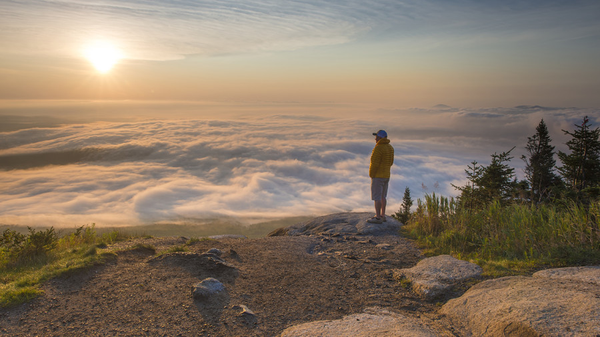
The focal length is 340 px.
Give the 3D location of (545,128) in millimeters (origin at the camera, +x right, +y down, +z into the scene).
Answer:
(21702, -3573, 30547)

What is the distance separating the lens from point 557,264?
562cm

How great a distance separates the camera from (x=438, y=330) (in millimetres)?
4109

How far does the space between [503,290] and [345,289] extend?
219 cm

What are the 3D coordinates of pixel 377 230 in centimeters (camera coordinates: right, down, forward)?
(212, 170, 943)

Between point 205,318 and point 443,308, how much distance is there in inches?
125

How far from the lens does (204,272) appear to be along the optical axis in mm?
5922

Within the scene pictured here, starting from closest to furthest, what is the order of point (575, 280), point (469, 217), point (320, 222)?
point (575, 280) → point (469, 217) → point (320, 222)

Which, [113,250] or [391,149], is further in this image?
[391,149]

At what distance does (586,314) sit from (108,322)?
5.51m

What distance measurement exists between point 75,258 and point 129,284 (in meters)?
1.78

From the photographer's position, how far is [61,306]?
4805mm

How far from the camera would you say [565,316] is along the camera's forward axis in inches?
141

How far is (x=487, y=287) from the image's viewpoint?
483cm

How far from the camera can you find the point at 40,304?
481cm

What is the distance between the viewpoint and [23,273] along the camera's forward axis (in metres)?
6.01

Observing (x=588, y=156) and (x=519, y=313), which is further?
(x=588, y=156)

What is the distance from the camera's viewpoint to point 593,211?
659 cm

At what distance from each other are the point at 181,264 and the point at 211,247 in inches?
60.1

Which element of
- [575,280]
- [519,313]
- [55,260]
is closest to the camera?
[519,313]

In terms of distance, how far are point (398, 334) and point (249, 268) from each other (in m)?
3.29

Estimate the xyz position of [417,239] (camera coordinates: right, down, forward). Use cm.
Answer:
(288, 175, 849)
